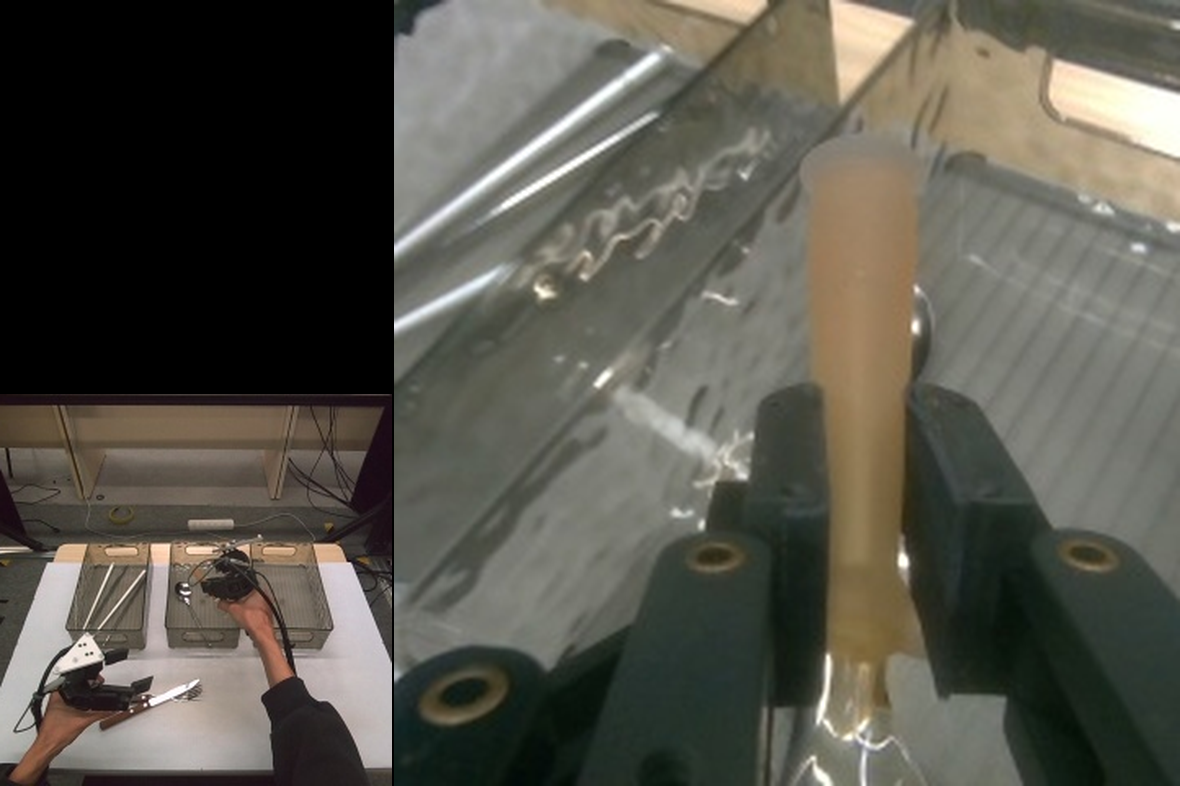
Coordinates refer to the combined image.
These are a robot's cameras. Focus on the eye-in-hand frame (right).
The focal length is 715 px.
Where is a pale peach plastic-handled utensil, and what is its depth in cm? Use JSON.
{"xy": [860, 328], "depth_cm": 9.0}
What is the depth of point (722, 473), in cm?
24.8
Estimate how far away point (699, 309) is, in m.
0.197
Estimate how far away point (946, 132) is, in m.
0.287
